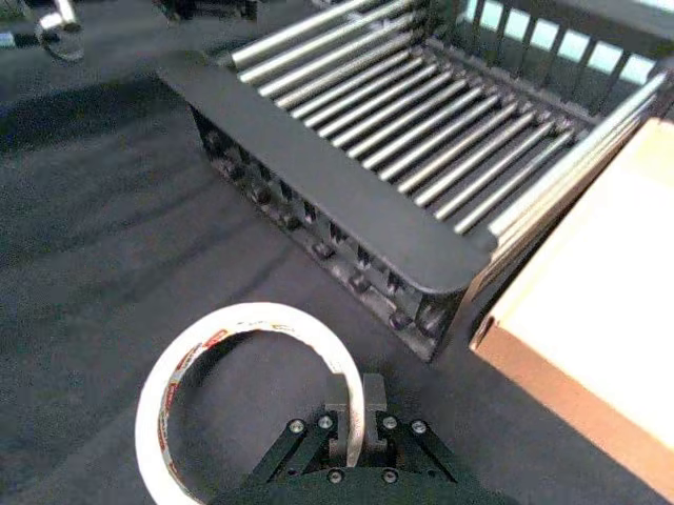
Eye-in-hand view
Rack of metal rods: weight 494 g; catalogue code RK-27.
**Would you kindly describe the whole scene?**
A robot gripper at the bottom of the view is holding the edge of a pale ring on a dark, slightly wrinkled cloth surface. Behind it is a black frame with a row of parallel metallic rods, and a light brown box sits to the right. A few partly visible items are in the upper left corner.

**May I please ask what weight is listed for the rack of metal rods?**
494 g

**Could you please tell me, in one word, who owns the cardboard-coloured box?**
Unknown

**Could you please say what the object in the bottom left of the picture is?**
A roll of white tape

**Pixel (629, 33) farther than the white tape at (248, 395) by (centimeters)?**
4.4 cm.

